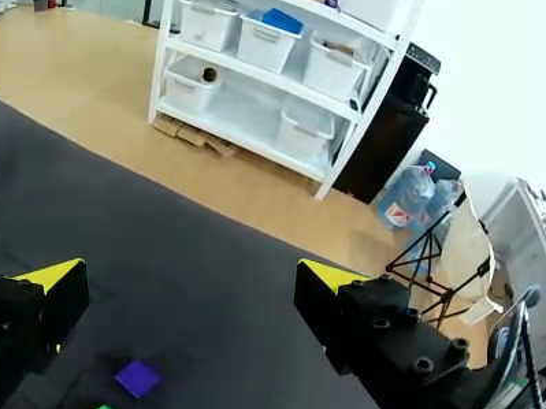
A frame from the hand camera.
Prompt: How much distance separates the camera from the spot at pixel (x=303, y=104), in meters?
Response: 1.534 m

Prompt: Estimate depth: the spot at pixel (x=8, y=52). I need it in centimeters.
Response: 145.9 cm

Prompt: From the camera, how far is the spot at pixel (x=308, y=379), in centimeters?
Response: 30.3 cm

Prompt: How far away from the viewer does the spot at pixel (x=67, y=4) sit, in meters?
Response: 2.373 m

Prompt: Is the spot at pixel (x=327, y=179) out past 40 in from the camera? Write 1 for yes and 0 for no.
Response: 1

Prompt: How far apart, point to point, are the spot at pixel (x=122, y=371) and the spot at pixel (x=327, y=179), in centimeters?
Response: 148.7 cm

